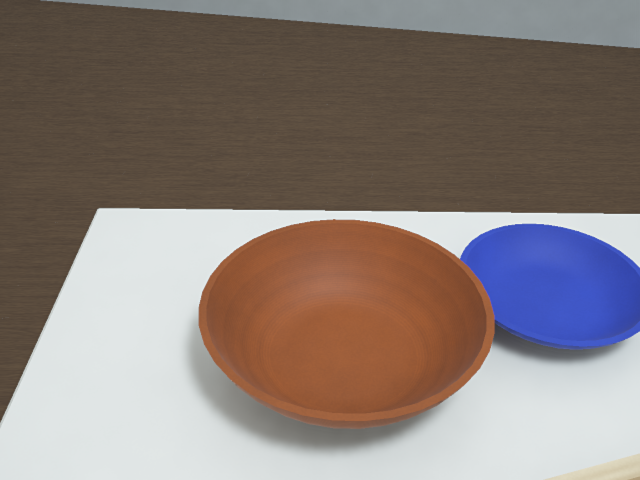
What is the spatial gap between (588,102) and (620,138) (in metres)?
0.212

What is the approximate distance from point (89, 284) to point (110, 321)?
0.096 feet

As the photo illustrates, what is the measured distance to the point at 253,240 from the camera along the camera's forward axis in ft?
0.975

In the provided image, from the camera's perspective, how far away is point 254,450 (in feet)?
0.815

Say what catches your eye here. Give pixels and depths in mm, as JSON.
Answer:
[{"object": "bowl", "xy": [557, 285], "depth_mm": 319}]

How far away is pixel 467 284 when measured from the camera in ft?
0.918

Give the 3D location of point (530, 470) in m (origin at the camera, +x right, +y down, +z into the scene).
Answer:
(0.075, 0.082, 0.243)

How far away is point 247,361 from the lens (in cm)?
26.8

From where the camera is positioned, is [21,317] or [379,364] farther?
[21,317]

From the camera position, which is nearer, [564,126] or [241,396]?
[241,396]

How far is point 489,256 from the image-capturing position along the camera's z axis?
1.070 ft

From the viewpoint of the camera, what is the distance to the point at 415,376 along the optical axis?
27.2 cm

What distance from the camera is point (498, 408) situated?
0.266 meters

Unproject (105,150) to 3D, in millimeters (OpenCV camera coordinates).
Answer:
(-524, -219, 1680)

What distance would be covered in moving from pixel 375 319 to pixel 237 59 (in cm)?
196.7

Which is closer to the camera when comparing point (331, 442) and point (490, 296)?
point (331, 442)

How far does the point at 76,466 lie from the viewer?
0.794 ft

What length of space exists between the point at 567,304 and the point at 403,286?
75mm
